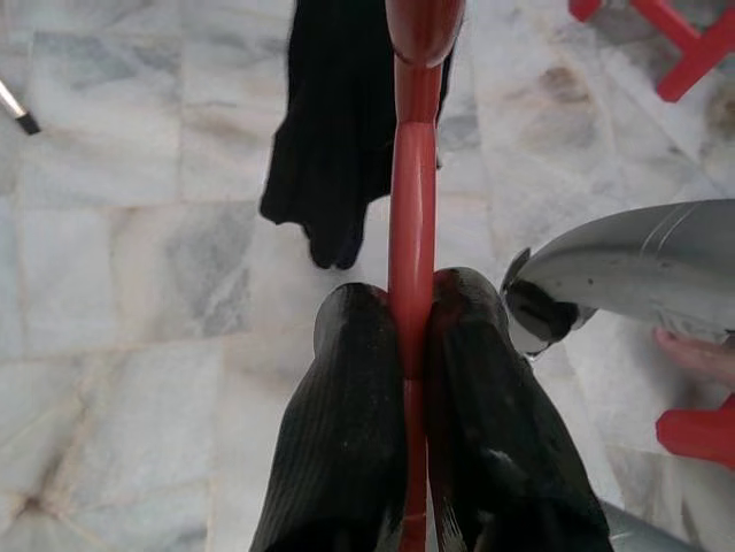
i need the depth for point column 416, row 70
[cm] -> 8.4 cm.
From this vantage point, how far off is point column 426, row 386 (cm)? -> 7.8 cm.
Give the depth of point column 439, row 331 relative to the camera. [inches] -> 3.0 in.
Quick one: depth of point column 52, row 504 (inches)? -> 26.3 in.
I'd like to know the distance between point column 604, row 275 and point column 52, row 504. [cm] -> 79.3 cm.
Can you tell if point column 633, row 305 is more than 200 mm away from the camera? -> Yes.
